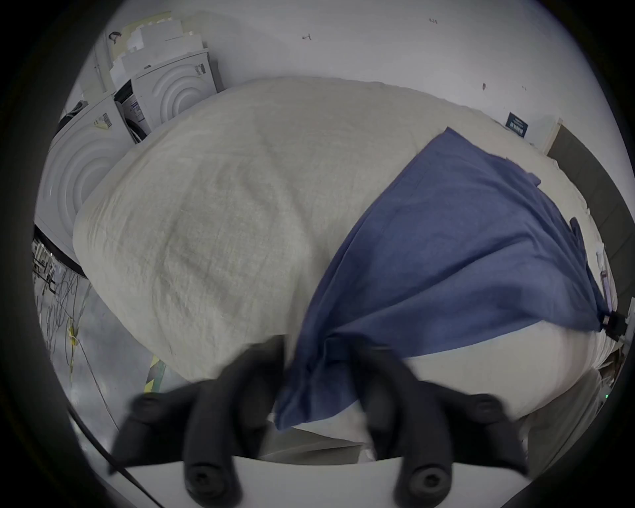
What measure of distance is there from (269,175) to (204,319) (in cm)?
16.3

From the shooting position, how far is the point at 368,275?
167 millimetres

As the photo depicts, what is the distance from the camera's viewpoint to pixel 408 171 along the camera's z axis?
207mm

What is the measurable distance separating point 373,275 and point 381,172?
4.74 inches

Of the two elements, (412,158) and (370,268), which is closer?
(370,268)

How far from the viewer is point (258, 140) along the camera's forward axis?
0.796 feet

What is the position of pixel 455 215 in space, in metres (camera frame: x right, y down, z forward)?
(0.170, -0.048, 0.189)

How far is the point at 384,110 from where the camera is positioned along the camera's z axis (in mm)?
299

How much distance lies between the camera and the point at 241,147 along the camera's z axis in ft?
0.78

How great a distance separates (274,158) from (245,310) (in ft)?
0.60

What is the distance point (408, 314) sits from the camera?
147 mm

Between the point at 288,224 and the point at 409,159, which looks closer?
the point at 288,224

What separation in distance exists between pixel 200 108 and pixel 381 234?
2.218ft

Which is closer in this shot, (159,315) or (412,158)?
(159,315)

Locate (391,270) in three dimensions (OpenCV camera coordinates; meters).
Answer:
(0.070, 0.016, 0.168)

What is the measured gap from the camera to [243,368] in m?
0.07

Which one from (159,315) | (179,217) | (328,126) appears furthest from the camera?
(328,126)

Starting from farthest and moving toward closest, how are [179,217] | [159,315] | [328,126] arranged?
1. [328,126]
2. [179,217]
3. [159,315]

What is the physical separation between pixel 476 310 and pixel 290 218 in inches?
8.20

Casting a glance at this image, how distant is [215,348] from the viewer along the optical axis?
12.2 cm

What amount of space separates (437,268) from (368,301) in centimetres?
8.2

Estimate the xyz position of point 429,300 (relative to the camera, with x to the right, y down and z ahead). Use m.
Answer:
(0.102, 0.042, 0.149)

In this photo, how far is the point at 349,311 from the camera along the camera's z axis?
153 mm
